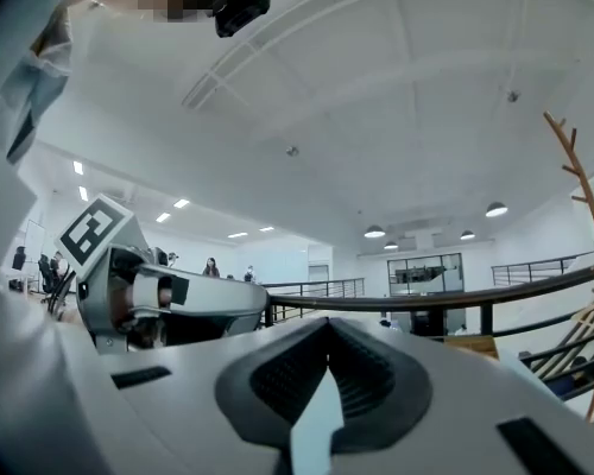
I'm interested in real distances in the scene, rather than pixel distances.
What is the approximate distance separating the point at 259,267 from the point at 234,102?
5.050 m

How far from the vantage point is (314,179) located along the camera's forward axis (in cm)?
441.4

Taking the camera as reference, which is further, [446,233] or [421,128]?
[446,233]

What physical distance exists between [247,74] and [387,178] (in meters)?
3.852

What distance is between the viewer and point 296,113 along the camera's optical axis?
247.2 cm

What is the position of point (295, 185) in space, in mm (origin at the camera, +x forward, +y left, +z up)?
(3962, 58, 1163)

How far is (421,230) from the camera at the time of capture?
5641 millimetres

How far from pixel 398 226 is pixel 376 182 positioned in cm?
281.0

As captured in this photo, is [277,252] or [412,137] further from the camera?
[277,252]

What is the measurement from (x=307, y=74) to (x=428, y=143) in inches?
106.32

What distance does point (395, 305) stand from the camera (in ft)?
2.698

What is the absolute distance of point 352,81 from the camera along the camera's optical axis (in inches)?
73.09

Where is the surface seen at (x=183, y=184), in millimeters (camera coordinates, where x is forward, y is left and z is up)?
(2360, 1632, 724)

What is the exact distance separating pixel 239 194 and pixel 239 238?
3.782 metres

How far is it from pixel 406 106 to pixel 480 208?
524.9cm

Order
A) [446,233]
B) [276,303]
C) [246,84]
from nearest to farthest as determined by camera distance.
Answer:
1. [276,303]
2. [246,84]
3. [446,233]

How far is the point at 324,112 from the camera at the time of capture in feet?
8.239

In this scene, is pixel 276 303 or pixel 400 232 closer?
pixel 276 303

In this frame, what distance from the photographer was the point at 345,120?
8.686 ft

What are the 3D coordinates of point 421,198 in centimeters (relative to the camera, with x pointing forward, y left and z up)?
(470.7, -388.1, 122.1)

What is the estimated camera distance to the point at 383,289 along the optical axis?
20.317ft

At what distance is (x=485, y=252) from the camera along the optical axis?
4.454 metres

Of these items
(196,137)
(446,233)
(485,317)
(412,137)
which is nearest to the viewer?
(485,317)
